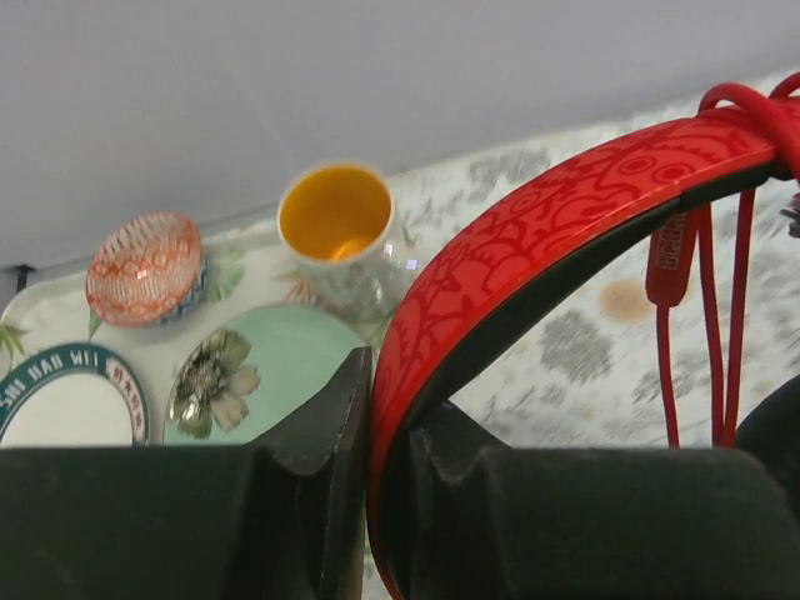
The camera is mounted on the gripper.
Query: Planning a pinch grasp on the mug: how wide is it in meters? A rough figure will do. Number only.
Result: 0.08
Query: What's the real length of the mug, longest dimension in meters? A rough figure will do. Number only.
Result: 0.14
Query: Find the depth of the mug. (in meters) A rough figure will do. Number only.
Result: 0.40
